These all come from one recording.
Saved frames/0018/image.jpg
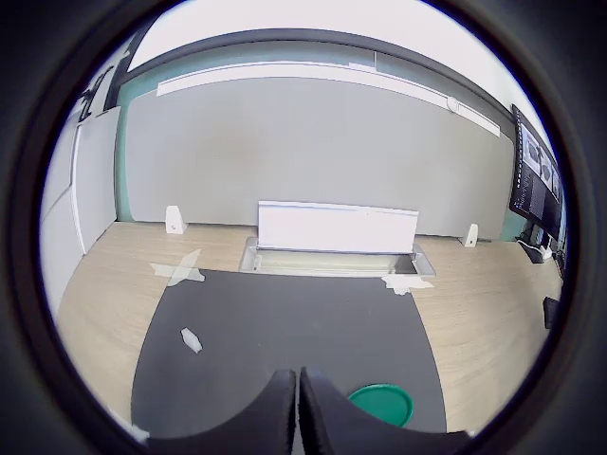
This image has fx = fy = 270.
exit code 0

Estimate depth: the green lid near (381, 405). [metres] 0.217 metres
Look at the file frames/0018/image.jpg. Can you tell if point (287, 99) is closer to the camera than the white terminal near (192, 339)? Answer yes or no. no
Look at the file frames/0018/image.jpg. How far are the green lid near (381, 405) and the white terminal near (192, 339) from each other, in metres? 0.234 metres
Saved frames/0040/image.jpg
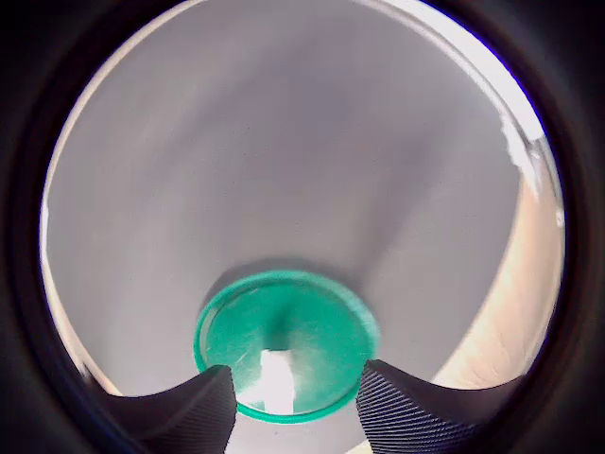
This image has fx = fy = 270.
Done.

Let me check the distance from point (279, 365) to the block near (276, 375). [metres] 0.007 metres
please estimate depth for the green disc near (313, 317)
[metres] 0.108 metres
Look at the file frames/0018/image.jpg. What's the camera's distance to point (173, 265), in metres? 0.419 metres
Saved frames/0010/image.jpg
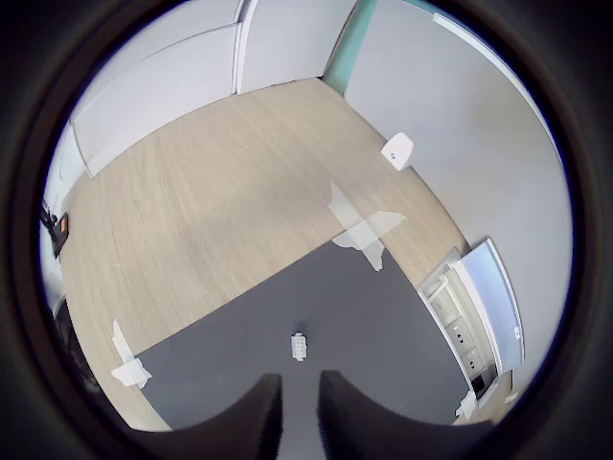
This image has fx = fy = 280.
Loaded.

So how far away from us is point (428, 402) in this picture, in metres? 0.257 metres
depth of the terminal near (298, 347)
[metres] 0.255 metres
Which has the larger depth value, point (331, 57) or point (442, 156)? point (331, 57)
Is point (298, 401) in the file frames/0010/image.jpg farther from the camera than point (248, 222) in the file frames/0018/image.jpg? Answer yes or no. no
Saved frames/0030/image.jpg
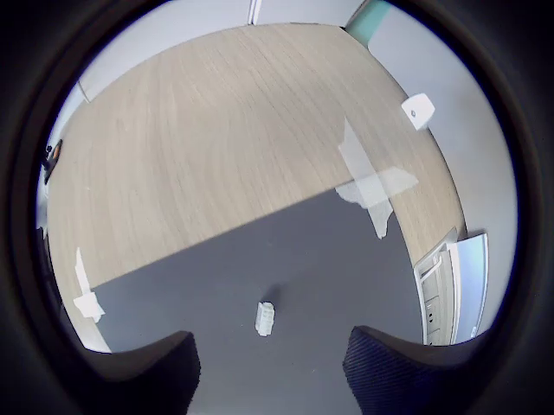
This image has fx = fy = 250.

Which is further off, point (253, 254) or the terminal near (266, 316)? point (253, 254)
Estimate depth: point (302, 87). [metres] 0.250 metres
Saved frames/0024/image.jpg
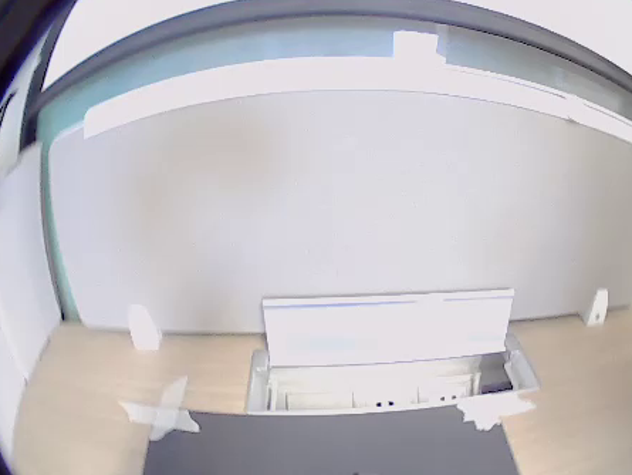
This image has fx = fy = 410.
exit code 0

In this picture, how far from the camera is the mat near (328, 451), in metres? 0.348 metres
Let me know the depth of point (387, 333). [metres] 0.478 metres
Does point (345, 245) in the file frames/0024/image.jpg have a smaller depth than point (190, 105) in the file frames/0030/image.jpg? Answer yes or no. no
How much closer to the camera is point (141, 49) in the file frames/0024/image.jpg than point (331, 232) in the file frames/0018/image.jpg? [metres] 0.164 metres
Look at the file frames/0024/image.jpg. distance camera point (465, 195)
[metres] 0.416 metres
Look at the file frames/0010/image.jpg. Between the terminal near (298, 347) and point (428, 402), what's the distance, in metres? 0.217 metres
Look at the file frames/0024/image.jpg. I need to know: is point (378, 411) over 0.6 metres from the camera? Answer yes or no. no
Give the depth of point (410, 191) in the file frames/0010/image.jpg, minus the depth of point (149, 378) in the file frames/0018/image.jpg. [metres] 0.181 metres
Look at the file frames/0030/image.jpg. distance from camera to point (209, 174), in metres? 0.218 metres
